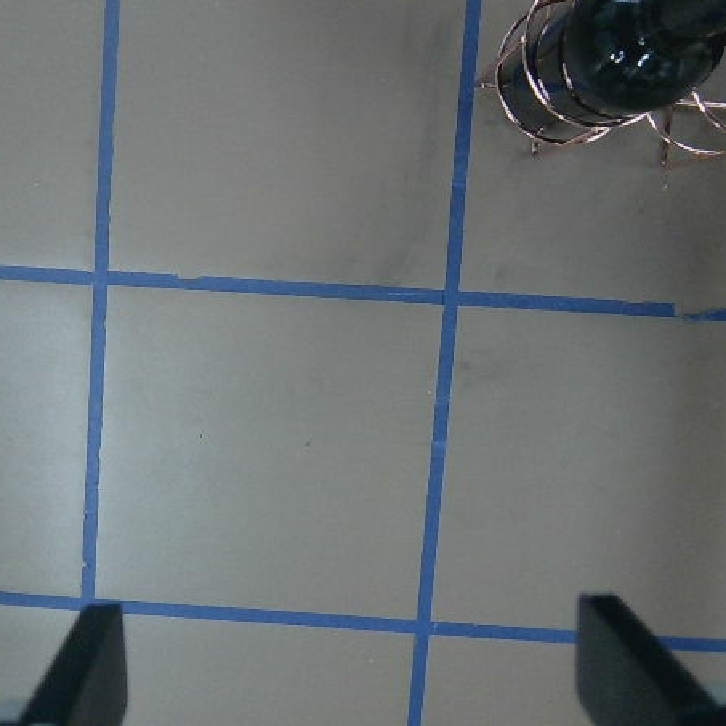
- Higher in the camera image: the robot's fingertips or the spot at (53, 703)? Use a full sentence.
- In the camera image, the robot's fingertips appear higher than the spot at (53, 703).
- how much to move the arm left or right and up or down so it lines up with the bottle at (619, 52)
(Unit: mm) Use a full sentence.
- Depth aside, aligning with the bottle at (619, 52) needs a move of 135 millimeters to the right and 172 millimeters up.
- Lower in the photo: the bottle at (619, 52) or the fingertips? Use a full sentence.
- In the photo, the fingertips appear lower than the bottle at (619, 52).
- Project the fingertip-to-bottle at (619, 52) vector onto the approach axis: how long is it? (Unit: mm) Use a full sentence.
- The axial distance from the jaws to the bottle at (619, 52) is 186 millimeters.
